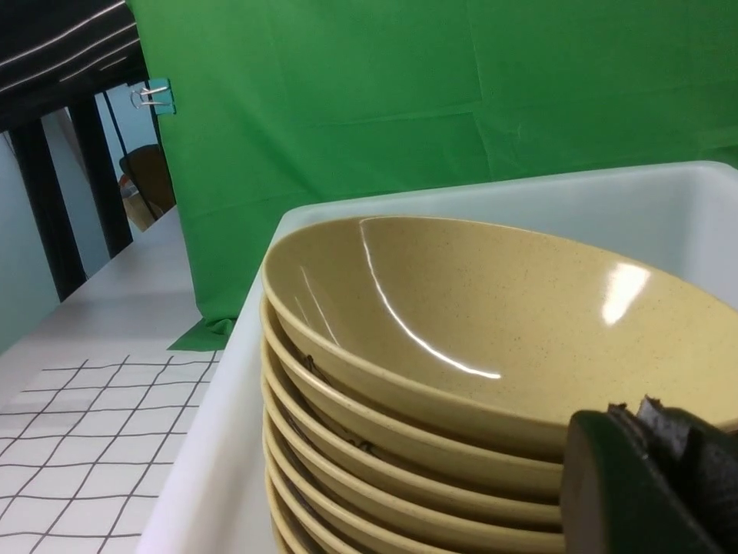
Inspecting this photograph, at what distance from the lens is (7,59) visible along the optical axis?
2.905ft

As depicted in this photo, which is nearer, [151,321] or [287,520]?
[287,520]

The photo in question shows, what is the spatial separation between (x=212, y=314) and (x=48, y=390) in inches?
7.02

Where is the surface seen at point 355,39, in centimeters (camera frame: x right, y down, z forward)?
(-1.2, -21.4, 63.1)

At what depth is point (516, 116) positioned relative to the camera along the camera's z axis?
0.64 meters

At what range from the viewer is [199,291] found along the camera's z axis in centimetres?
75.0

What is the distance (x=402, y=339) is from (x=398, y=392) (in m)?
0.15

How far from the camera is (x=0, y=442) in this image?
2.025 feet

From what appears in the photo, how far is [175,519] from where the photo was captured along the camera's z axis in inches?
11.52

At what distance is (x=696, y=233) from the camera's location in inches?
24.14

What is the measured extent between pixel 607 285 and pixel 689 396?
0.281 feet

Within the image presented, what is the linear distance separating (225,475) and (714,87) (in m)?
0.53

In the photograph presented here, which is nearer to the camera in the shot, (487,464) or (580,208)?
(487,464)

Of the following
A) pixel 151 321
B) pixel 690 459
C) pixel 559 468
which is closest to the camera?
pixel 690 459

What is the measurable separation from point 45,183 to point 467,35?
2.559 ft

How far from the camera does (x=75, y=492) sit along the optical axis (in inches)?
21.23

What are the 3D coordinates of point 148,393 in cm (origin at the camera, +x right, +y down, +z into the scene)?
(-21.1, 11.2, 66.5)

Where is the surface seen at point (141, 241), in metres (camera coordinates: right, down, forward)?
(-0.362, -0.057, 1.102)

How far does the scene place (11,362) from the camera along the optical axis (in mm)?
760

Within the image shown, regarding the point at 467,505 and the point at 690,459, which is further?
the point at 467,505

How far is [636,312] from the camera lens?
0.36 m

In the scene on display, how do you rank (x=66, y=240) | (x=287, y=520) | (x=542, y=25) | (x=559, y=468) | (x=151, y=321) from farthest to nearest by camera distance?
(x=66, y=240) → (x=151, y=321) → (x=542, y=25) → (x=287, y=520) → (x=559, y=468)

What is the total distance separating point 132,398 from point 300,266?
0.39 metres
